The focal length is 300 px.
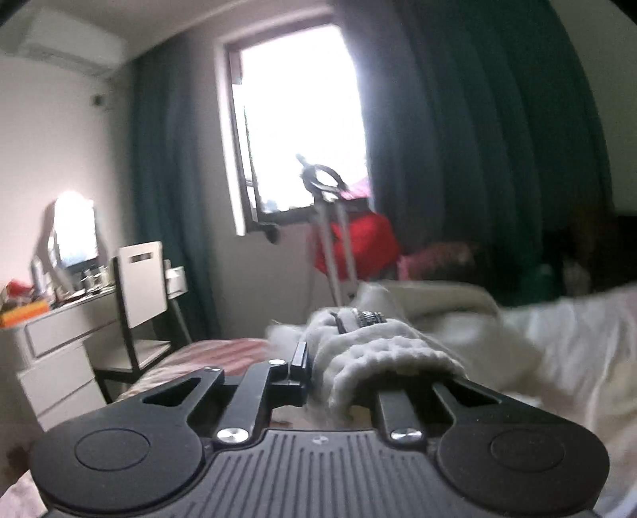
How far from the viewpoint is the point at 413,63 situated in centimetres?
121.2

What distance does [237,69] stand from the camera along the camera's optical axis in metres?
1.58

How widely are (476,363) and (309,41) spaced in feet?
6.50

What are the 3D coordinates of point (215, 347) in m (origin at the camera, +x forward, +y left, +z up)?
(0.550, 0.211, -0.139)

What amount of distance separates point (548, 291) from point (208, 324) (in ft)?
5.99

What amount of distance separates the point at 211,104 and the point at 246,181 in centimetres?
58.7

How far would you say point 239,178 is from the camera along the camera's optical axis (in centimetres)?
172.3

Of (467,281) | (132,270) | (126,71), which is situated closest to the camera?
(467,281)

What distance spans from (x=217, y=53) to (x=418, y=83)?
1.32 m

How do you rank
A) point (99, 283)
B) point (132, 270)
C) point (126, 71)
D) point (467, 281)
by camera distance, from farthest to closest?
point (126, 71) → point (99, 283) → point (132, 270) → point (467, 281)

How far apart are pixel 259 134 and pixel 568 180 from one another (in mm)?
1869

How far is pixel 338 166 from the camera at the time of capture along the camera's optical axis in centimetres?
159.3

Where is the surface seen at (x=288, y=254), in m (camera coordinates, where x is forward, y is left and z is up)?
(1.651, 0.191, 0.127)

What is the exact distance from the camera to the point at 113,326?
109.0 cm

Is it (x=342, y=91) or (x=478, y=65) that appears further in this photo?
(x=342, y=91)

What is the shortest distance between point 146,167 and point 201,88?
633 millimetres

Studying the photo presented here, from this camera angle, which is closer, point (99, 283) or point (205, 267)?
point (99, 283)

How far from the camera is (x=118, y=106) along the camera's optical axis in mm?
1446

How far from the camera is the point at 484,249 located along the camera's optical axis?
124.7 centimetres

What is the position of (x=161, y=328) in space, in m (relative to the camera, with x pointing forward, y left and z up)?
(1.692, 1.037, -0.329)

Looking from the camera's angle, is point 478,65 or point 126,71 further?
point 126,71

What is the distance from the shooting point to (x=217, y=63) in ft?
4.86

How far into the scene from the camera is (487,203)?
1.30 meters
